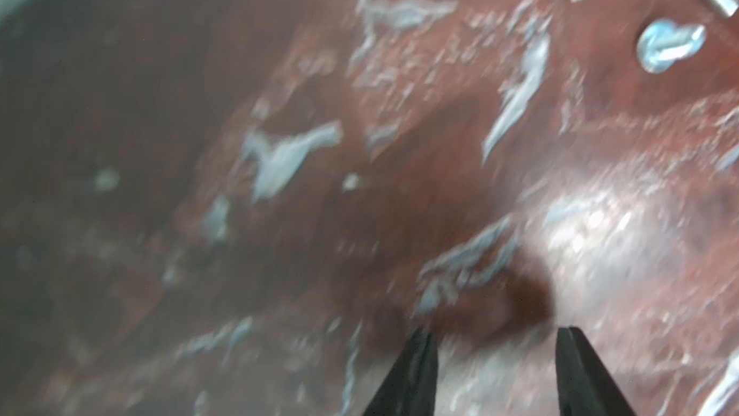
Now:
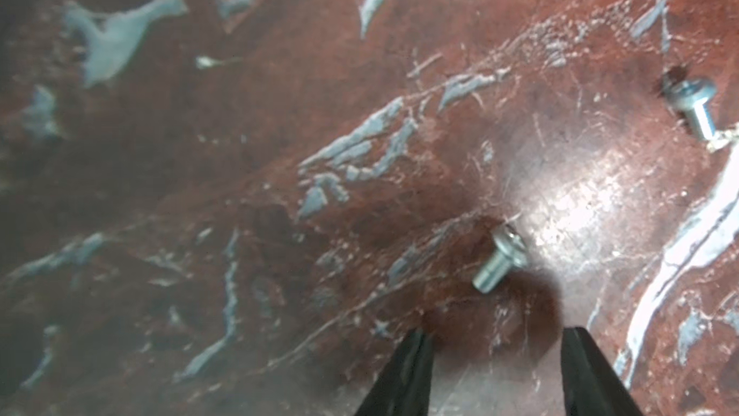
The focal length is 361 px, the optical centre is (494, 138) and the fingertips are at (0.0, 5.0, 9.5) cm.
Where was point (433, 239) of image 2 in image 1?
[524, 341]
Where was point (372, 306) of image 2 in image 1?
[466, 396]
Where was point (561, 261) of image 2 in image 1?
[635, 365]
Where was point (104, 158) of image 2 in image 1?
[260, 259]
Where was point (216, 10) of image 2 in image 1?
[363, 142]
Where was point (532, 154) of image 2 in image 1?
[618, 270]
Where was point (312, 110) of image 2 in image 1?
[434, 226]
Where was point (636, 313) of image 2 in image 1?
[699, 415]
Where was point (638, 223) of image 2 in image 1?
[708, 334]
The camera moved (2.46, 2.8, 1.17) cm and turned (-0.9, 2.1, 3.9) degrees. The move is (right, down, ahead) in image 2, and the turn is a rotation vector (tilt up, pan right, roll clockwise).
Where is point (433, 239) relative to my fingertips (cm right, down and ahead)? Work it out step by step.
Match in image 1: (524, 341)
Lens distortion: small, but non-square pixels can throw off triangulation
Depth by eye ~ 9.4 cm
Right of the camera = (x - centre x) * depth / focal length = (433 - 494) * 9.4 / 361 = -1.6 cm
Down from the camera = (y - centre y) * depth / focal length = (239 - 138) * 9.4 / 361 = 2.6 cm
Offset = (right, down, depth) - fingertips = (-1.6, 2.6, 9.4) - (0.0, 5.0, 9.5) = (-1.6, -2.4, -0.1) cm
Between the fingers? no
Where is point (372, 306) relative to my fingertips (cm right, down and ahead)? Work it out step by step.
Match in image 1: (466, 396)
Lens distortion: small
With the camera's turn undone = (466, 396) rotated by (0.9, -2.1, -3.9) degrees = (470, 390)
Shift in x = 470 - 372 = 98 px
Pixels from centre = 470 - 494 = -24 px
Depth = (focal length * move right - pixels from centre * move ahead) / shift = (361 * 2.46 - (-24) * 1.17) / 98 = (888.06 - (-28.08)) / 98 = 916.14 / 98 = 9.3 cm
Right of the camera ~ -3.2 cm
Down from the camera ~ 4.1 cm
Offset = (right, down, depth) - fingertips = (-3.2, 4.1, 9.3) - (0.0, 5.0, 9.5) = (-3.2, -0.9, -0.2) cm
Between the fingers? maybe
